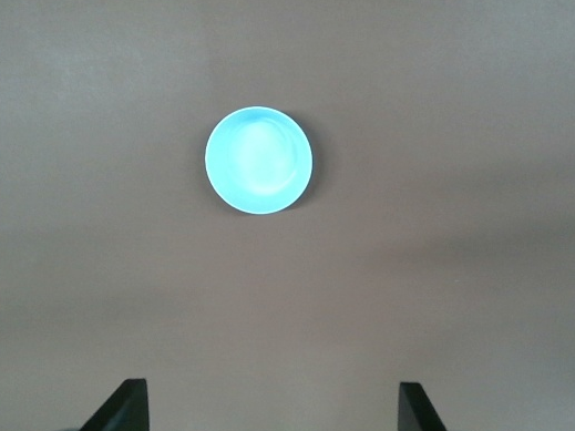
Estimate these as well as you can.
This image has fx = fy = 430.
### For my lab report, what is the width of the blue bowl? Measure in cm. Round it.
roughly 12 centimeters

